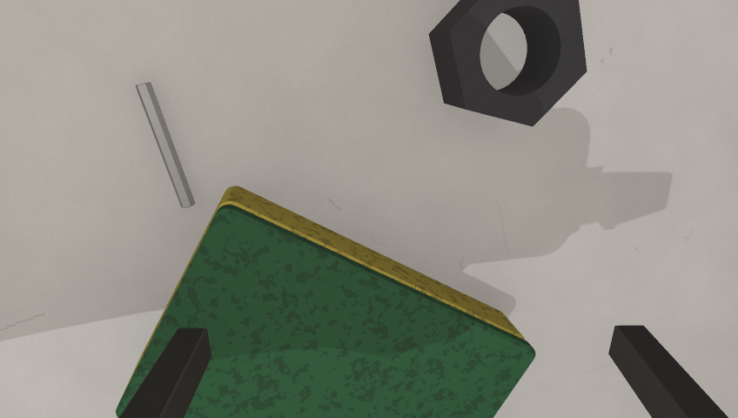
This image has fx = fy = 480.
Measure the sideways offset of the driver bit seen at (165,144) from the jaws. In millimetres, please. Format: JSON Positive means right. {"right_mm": -72}
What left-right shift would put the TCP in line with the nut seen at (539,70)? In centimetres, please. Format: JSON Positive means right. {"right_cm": 4.2}
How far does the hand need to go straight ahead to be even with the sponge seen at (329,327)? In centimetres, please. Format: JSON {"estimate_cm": 1.5}
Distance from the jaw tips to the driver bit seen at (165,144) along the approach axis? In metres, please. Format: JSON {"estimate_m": 0.035}
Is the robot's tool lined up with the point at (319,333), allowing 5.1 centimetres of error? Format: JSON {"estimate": true}
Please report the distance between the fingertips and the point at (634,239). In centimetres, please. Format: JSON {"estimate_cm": 11.2}
